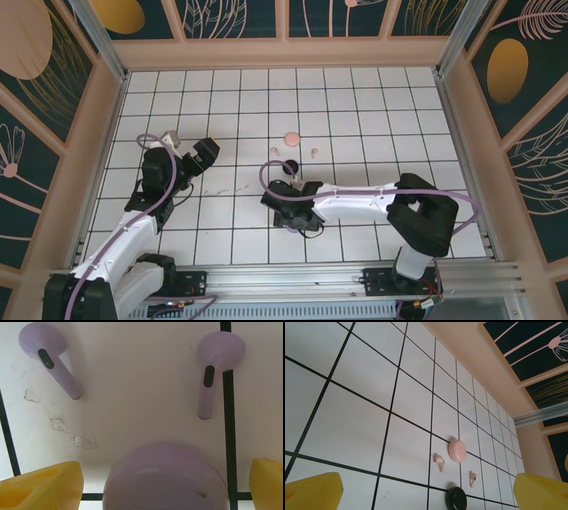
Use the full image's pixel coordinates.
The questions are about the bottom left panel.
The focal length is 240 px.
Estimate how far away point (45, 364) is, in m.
0.086
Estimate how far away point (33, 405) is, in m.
0.104
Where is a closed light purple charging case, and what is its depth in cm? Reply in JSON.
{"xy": [165, 488], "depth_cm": 8.8}
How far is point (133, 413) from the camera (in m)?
0.099
